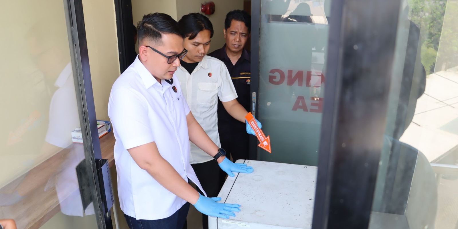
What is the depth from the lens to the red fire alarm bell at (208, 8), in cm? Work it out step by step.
Edges: (200, 8), (215, 8)
Actual size across the line of sight ~ 16.3 cm
Apparent size = 215 - 200 = 15 px
Focal length ~ 330 px
Depth = focal length * actual size / apparent size = 330 * 16.3 / 15 = 358.6 cm
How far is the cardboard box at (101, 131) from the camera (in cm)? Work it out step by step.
Edges: (71, 138), (110, 125)
Actual size across the line of sight ~ 26.2 cm
Apparent size = sqrt((110 - 71)**2 + (138 - 125)**2) = 41 px
Depth = focal length * actual size / apparent size = 330 * 26.2 / 41 = 210.9 cm
